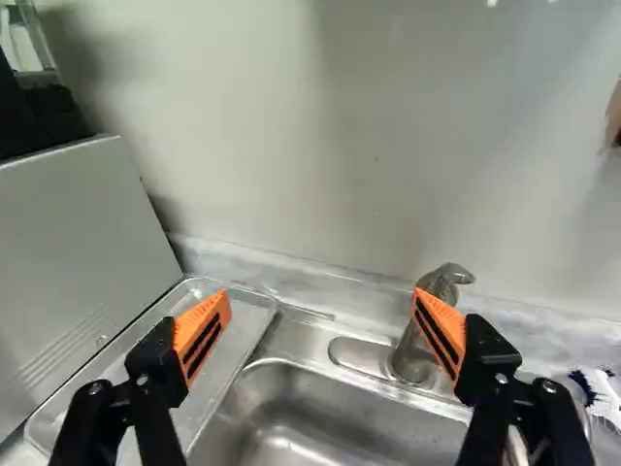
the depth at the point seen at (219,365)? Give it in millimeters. Maybe 381 mm.
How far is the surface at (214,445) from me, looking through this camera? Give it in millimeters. 339 mm from the camera.
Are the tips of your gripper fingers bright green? No, the tips of your gripper fingers are orange with black stripes.
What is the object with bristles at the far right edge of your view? A white and dark blue brush
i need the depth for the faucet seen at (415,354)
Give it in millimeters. About 307 mm from the camera.
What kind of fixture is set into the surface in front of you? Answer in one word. Sink
